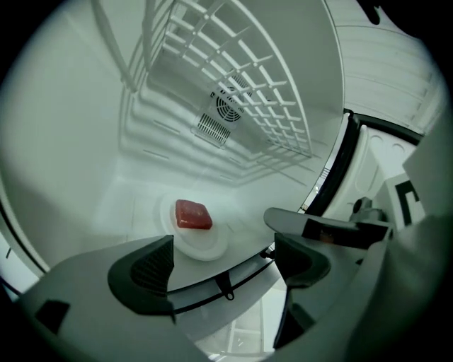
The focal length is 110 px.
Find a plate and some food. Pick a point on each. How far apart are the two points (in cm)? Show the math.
Plate: at (206, 243), depth ≈ 16.4 cm
Food: at (192, 215), depth ≈ 18.7 cm
Offset across the image ≈ 5.0 cm
Depth offset = 18.7 − 16.4 = 2.3 cm
Distance = √(offset across the image² + depth offset²) = √(5.0² + 2.3²) = 5.5 cm
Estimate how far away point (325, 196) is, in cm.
18.8
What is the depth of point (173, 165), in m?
0.215
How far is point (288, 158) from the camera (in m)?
0.269
